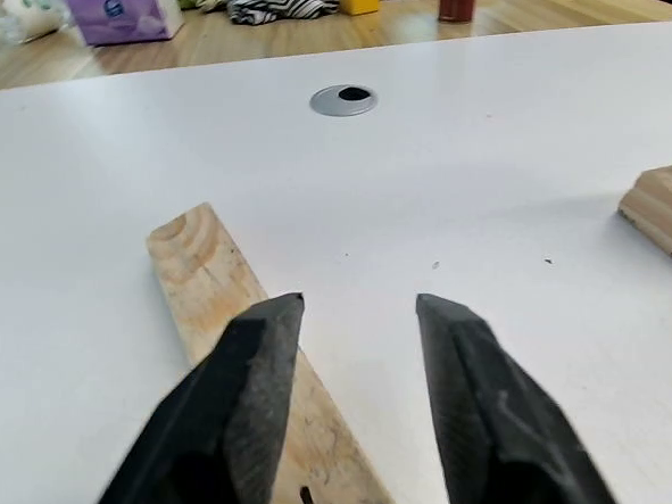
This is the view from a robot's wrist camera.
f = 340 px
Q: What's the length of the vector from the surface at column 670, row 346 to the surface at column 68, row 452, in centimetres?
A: That's roughly 23.5 centimetres.
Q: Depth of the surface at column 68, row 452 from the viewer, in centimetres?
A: Estimated at 12.3 centimetres.
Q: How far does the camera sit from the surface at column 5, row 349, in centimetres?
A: It's about 15.6 centimetres away.
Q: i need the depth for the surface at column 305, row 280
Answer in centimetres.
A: The surface at column 305, row 280 sits about 17.1 centimetres away.
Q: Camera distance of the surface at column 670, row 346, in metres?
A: The camera is 0.132 metres from the surface at column 670, row 346.
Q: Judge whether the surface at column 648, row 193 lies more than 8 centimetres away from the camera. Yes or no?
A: Yes
